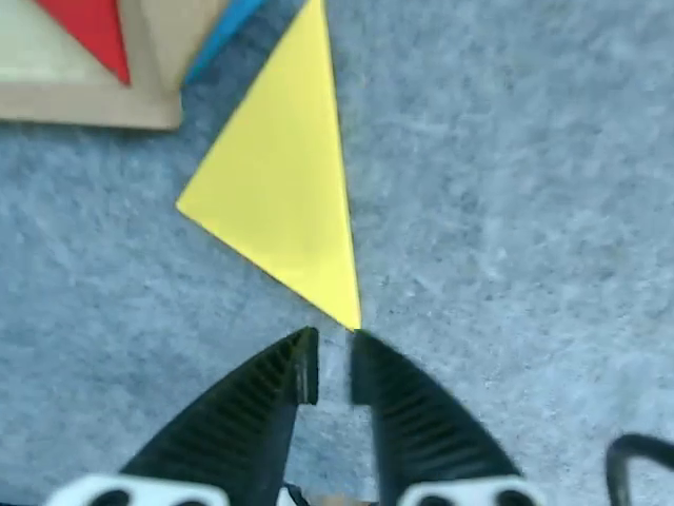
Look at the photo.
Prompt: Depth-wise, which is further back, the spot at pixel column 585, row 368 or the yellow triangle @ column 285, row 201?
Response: the spot at pixel column 585, row 368

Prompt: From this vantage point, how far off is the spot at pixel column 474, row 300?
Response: about 16.0 centimetres

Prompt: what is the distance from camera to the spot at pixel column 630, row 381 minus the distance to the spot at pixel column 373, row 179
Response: about 3.1 centimetres

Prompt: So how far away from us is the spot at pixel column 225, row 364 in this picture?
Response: about 17.5 centimetres

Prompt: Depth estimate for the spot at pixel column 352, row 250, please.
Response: about 14.9 centimetres

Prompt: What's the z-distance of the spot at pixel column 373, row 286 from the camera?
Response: about 15.9 centimetres

